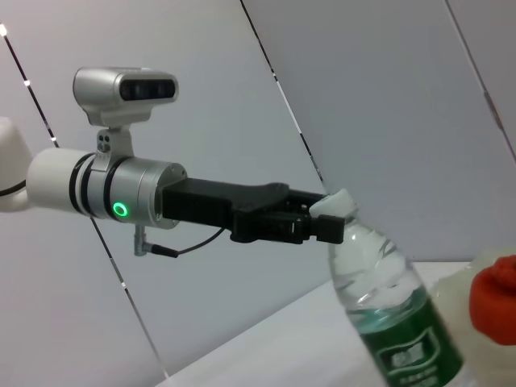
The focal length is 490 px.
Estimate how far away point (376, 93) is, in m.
0.712
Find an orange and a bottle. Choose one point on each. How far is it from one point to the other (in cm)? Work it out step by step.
Orange: pixel (494, 294), depth ≈ 43.8 cm
Bottle: pixel (387, 306), depth ≈ 34.0 cm
Offset across the image ≈ 12.0 cm
Depth offset = 43.8 − 34.0 = 9.8 cm
Straight-line distance = √(offset across the image² + depth offset²) = √(12.0² + 9.8²) = 15.5 cm
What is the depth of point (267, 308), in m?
0.886
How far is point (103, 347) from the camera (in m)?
0.772
